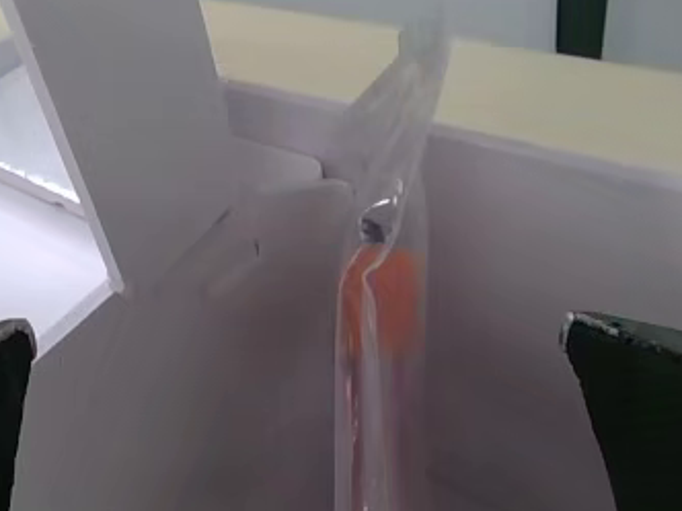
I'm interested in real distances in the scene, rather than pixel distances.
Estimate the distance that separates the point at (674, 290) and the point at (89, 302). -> 0.115 meters.
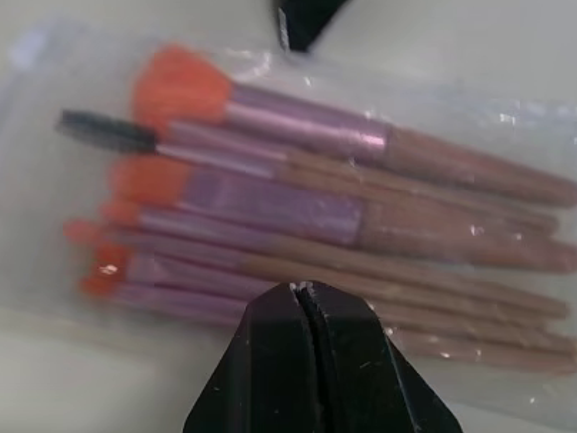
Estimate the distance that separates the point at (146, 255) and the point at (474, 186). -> 0.075 meters.
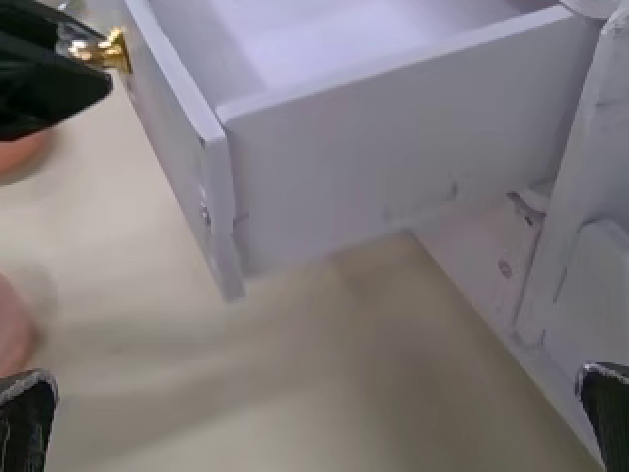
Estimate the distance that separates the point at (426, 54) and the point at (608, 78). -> 0.040 meters.
